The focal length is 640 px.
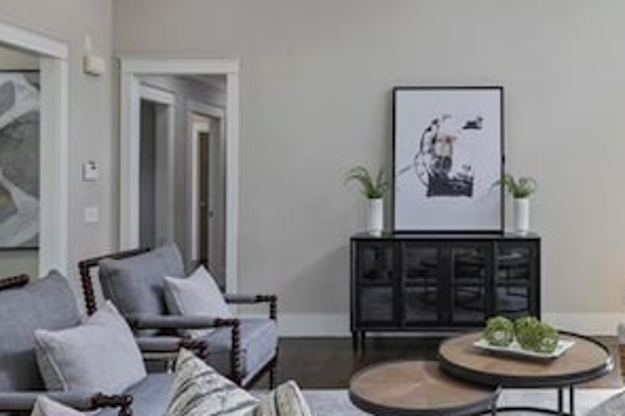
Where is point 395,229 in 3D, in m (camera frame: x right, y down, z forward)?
(0.70, 0.17, 5.18)

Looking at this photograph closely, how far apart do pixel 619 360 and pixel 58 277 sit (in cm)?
319

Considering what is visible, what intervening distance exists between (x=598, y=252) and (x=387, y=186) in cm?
181

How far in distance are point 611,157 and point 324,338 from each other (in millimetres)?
2771

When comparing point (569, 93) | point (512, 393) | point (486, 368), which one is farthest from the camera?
point (569, 93)

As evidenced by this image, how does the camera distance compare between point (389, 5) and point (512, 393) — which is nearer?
point (512, 393)

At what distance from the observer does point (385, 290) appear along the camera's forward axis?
193 inches

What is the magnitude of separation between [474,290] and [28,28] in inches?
141

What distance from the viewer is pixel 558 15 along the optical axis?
4837 millimetres

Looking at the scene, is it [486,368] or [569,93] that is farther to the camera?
[569,93]

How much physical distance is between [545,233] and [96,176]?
3.62 meters

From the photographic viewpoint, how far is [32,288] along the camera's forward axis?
299 cm

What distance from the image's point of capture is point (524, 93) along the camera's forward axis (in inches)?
194

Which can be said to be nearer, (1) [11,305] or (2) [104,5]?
(1) [11,305]

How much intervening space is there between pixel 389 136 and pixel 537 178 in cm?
126

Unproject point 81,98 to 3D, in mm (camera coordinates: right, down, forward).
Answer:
(-1693, -859, 5342)

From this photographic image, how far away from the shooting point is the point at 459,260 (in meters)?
4.76

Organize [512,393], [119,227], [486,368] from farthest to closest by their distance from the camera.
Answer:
1. [119,227]
2. [512,393]
3. [486,368]

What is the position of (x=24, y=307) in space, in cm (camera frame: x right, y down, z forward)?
(-109, 38, 286)

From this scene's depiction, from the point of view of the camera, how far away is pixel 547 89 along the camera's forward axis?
489 cm

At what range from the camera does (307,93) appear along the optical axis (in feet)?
17.6

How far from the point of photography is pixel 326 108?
532 centimetres

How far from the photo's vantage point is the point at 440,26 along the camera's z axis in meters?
5.06
